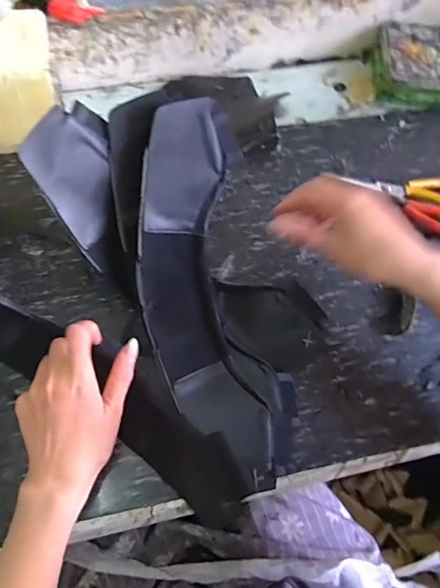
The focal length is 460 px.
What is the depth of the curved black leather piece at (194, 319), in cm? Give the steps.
Endpoints: (171, 101), (258, 491)
True size ≈ 35.8 cm
Size in pixels = √((258 - 171)² + (491 - 101)²) = 400 px
Depth = focal length · true size / size in pixels = 460 · 35.8 / 400 = 41.2 cm
